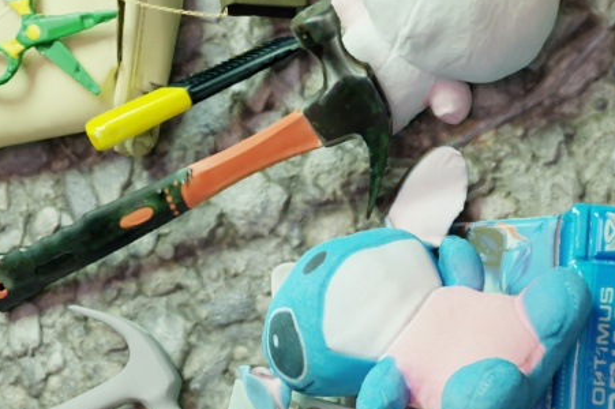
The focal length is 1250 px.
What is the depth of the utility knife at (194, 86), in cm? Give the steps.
Edges: (88, 139), (301, 42)
True size parallel to the image plane ≈ 15.7 cm
Size in pixels = √((301 - 88)² + (139 - 42)²) = 234 px
Distance = focal length × true size / size in pixels = 1250 × 15.7 / 234 = 83.9 cm
